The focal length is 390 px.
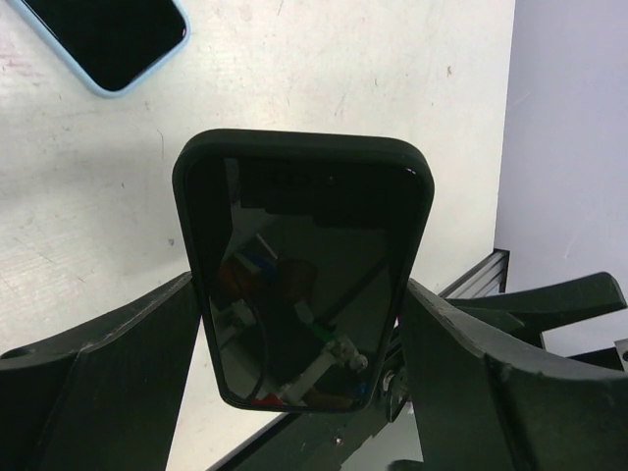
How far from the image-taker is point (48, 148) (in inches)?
8.54

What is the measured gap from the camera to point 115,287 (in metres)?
0.260

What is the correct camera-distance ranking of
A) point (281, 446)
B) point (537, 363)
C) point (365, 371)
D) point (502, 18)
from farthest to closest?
point (502, 18)
point (281, 446)
point (365, 371)
point (537, 363)

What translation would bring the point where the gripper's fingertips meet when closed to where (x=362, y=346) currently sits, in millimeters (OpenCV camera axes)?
(25, 25, 4)

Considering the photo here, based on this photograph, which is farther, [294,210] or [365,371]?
[365,371]

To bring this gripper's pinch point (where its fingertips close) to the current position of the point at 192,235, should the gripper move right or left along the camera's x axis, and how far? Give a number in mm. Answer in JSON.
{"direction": "left", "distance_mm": 32}

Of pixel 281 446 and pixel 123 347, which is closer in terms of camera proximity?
pixel 123 347

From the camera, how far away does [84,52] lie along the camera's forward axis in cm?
21.0

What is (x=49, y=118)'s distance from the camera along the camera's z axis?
214 millimetres

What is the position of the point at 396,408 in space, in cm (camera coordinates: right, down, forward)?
(12.5, 24.9, 56.6)

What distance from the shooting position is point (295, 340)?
151 mm

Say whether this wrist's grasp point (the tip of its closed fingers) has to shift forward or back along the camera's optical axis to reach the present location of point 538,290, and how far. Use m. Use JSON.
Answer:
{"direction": "forward", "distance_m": 0.084}

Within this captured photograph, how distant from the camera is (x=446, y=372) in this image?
0.303ft

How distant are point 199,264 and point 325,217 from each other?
4.5 centimetres

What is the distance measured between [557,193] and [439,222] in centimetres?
26.5

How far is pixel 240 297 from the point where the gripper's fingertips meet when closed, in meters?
0.024

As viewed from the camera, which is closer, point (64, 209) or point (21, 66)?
point (21, 66)

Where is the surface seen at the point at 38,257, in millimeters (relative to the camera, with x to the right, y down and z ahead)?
(-161, 10, 225)

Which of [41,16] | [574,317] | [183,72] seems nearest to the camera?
[41,16]

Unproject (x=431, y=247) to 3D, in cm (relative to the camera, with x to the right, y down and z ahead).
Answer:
(16.8, 1.1, 54.3)

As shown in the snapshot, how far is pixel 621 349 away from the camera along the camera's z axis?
0.679ft

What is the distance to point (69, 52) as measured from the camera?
8.07 inches

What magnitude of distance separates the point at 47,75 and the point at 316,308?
0.199m

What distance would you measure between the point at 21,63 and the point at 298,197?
7.56 inches

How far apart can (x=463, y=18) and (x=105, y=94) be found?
0.436 meters

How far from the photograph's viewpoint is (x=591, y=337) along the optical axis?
0.701 meters

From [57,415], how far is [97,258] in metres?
0.206
